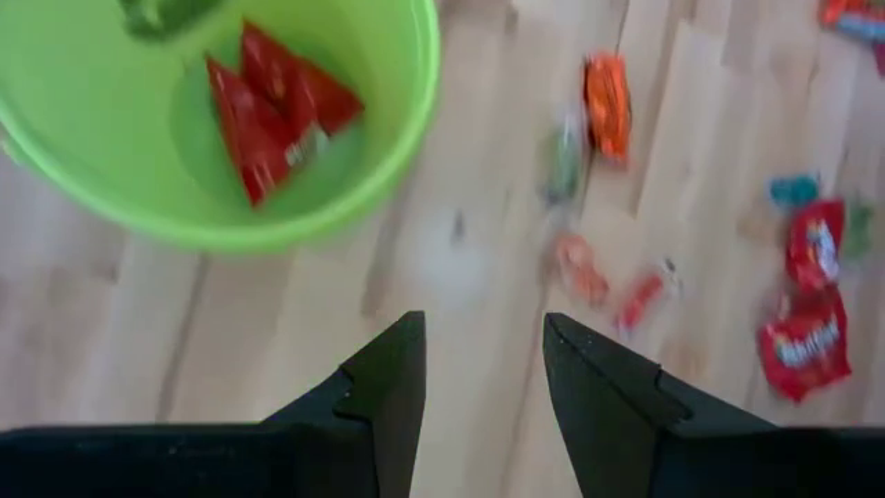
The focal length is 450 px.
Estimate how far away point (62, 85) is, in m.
0.161
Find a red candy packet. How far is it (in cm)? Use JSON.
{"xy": [804, 338], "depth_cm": 34.4}
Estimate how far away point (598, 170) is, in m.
0.315
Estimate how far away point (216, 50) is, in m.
0.246
